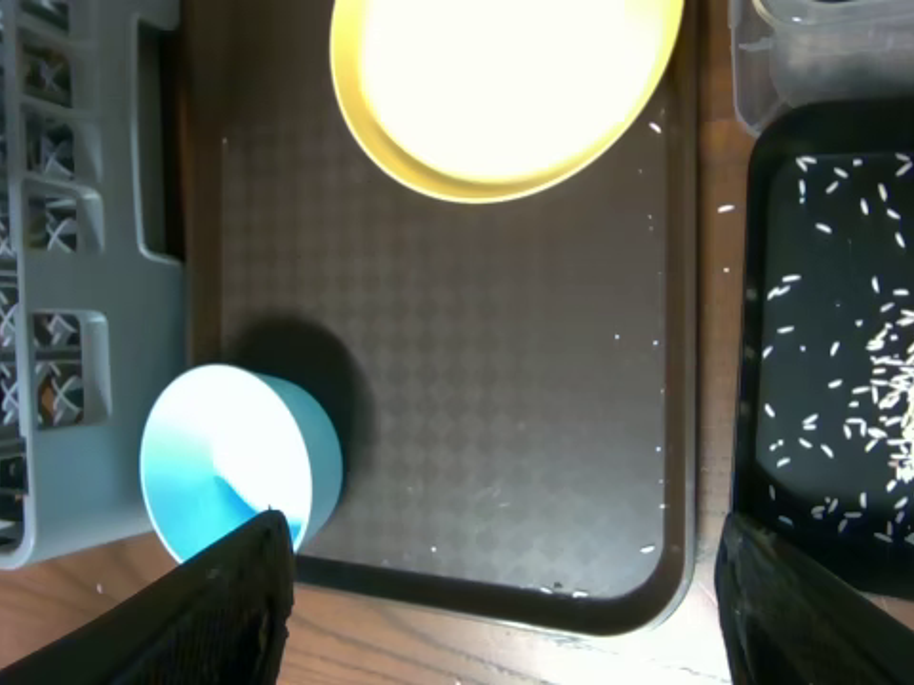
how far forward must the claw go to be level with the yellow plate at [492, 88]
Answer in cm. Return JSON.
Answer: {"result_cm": 27.4}
